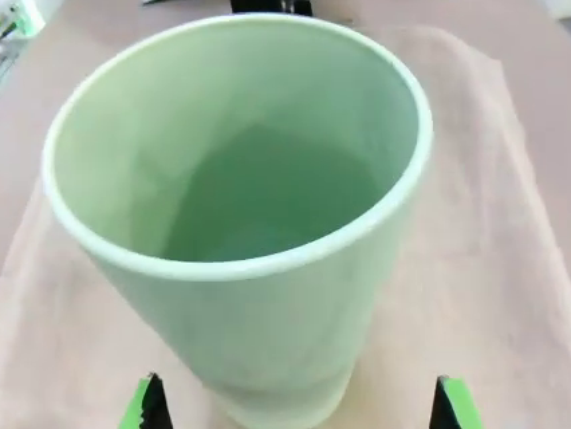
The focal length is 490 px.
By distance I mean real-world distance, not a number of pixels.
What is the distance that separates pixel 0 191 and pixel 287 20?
1.045 ft

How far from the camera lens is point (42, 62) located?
0.462 m

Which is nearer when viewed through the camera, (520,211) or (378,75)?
(378,75)

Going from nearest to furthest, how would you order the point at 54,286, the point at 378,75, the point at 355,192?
the point at 378,75, the point at 355,192, the point at 54,286

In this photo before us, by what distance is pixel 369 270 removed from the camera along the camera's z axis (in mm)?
90

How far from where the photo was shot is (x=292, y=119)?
5.08 inches

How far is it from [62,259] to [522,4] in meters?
0.529

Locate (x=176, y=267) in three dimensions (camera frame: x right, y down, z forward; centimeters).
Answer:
(-1.7, 0.8, 7.5)

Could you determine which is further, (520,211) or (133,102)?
(520,211)

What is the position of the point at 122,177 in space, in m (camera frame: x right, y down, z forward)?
(-0.040, -0.009, 0.115)

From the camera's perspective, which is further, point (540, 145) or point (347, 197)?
point (540, 145)

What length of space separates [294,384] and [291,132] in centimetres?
6.9

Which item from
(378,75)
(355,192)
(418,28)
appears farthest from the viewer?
(418,28)

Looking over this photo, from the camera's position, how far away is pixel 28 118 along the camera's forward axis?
1.302 feet

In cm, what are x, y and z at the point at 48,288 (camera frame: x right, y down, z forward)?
(-13.9, 4.2, 25.9)

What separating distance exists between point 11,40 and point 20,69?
0.436 metres

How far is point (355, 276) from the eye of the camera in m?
0.088

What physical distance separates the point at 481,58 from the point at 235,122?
13.85 inches

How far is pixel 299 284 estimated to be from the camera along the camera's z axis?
0.078 meters

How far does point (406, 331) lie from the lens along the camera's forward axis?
0.237 meters

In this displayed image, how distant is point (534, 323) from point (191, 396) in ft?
0.587

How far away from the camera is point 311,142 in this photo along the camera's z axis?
131mm

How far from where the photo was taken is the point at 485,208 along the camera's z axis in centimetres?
27.7
